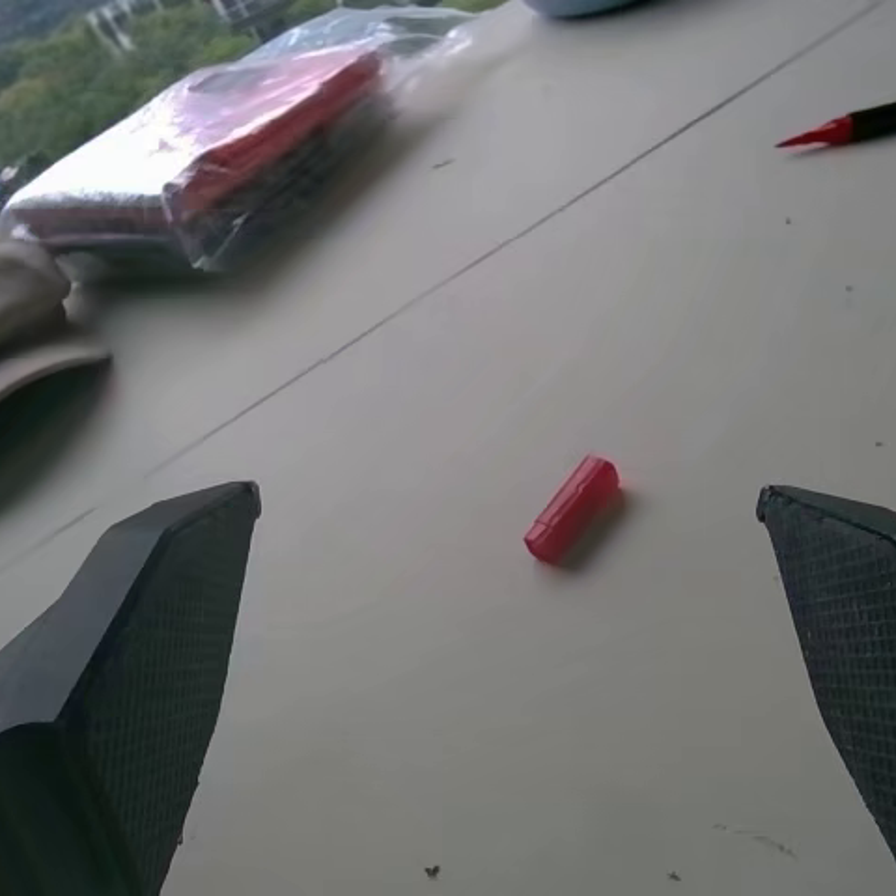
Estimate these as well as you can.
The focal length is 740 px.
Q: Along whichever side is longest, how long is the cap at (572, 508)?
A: around 31 millimetres
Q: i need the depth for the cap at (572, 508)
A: around 186 millimetres
